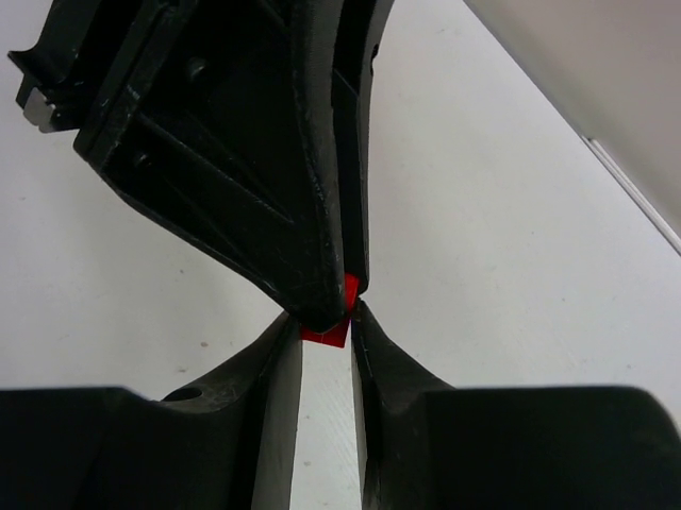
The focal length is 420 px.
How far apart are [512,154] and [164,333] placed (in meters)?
0.412

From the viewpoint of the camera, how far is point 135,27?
0.296 ft

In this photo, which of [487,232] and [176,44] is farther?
[487,232]

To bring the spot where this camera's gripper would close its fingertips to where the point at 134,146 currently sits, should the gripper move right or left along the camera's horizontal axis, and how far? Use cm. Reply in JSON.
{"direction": "left", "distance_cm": 4.8}

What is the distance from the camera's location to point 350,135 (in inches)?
5.19

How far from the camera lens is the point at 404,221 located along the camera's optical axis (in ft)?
1.406

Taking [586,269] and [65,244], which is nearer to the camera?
[65,244]

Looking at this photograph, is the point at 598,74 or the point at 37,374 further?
the point at 598,74

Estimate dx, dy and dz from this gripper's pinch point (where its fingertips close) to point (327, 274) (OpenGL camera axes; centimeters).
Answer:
(0.1, 1.4, 2.8)

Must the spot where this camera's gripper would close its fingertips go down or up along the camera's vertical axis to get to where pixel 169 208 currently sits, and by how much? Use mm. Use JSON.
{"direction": "up", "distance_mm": 33}

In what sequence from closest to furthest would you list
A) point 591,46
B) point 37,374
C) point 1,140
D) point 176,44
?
point 176,44, point 37,374, point 1,140, point 591,46

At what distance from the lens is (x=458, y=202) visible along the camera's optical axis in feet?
1.466

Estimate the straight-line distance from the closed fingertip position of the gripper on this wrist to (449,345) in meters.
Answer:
0.266

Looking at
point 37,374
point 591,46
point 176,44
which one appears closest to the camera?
point 176,44

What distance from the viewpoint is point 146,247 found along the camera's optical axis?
381 millimetres

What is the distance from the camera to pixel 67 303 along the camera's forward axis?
1.160 ft

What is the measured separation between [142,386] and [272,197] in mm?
292

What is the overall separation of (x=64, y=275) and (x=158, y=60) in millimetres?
341

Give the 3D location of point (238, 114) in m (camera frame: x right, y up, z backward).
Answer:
(-0.026, 0.036, -0.105)

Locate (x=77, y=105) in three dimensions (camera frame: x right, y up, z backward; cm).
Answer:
(-6.5, 3.7, -10.1)

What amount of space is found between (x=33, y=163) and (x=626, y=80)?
63.2 centimetres

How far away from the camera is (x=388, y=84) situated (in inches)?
19.49

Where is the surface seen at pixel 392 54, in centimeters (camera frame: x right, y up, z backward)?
(6.1, 25.0, -51.4)

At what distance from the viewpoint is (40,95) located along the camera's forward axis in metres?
0.096

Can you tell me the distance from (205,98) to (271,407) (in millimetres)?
76

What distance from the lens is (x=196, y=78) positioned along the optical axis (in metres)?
0.101

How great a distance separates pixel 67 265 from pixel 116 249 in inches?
1.64
